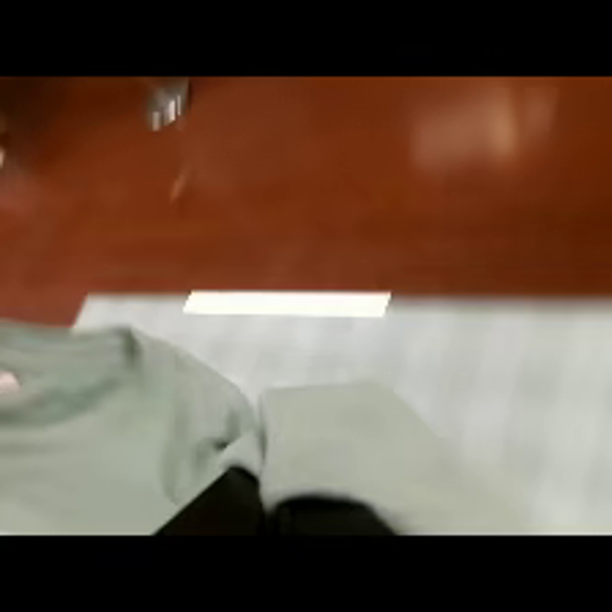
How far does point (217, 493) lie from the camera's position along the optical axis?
153mm

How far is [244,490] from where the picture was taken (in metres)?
0.156

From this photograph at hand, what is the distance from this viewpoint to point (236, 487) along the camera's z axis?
0.157 metres

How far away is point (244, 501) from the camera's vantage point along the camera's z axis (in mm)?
148
